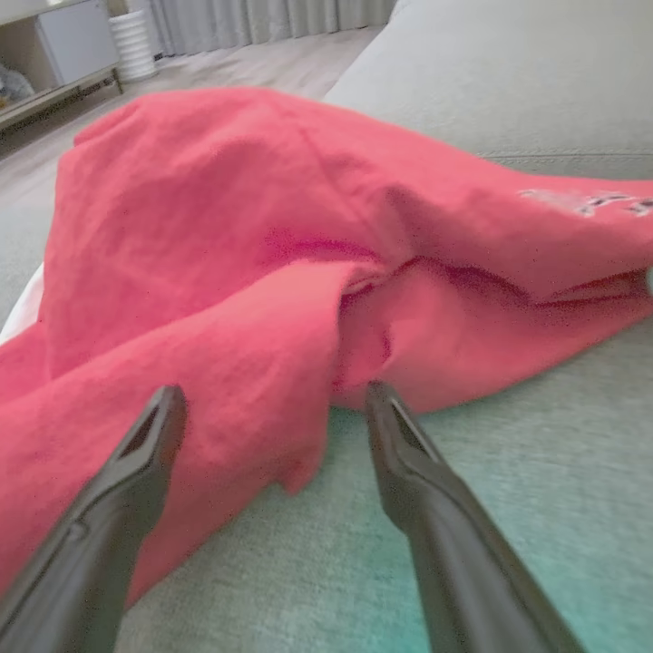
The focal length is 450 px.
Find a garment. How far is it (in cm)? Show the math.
Location: (297, 255)
Edge pixels: (170, 93), (317, 468)
Apparent size = sqrt((317 - 170)**2 + (468 - 93)**2) = 403 px
Physical size ~ 12.0 cm
Depth = focal length * physical size / apparent size = 450 * 12.0 / 403 = 13.4 cm
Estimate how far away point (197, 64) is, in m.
2.92
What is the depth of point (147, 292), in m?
0.14
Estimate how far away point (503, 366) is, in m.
0.13
